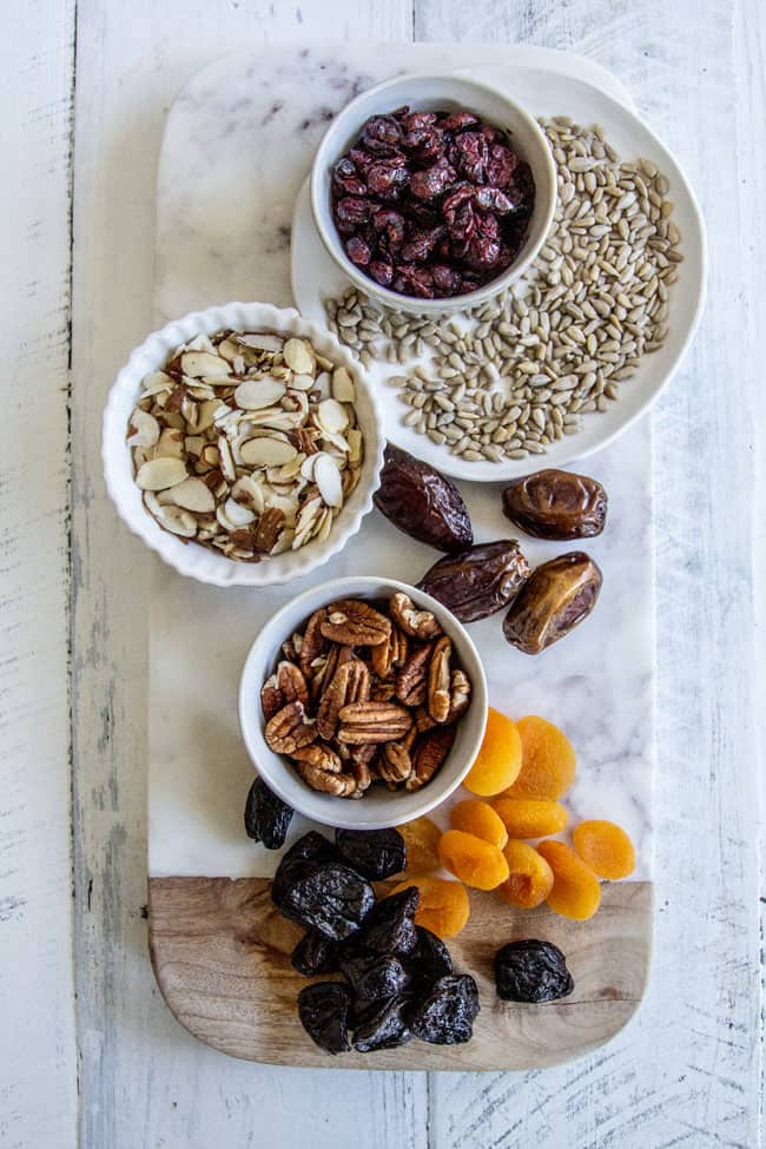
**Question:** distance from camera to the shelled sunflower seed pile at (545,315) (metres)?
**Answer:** 0.676 metres, roughly.

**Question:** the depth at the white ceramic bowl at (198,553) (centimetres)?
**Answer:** The depth is 64.9 centimetres.

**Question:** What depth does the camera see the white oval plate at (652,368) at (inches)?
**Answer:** The camera is 26.5 inches from the white oval plate at (652,368).

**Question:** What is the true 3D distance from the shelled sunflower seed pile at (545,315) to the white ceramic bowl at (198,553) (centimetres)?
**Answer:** Straight line: 17.5 centimetres.

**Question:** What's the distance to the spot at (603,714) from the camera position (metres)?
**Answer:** Roughly 0.681 metres.

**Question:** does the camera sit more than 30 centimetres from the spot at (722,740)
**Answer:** Yep.

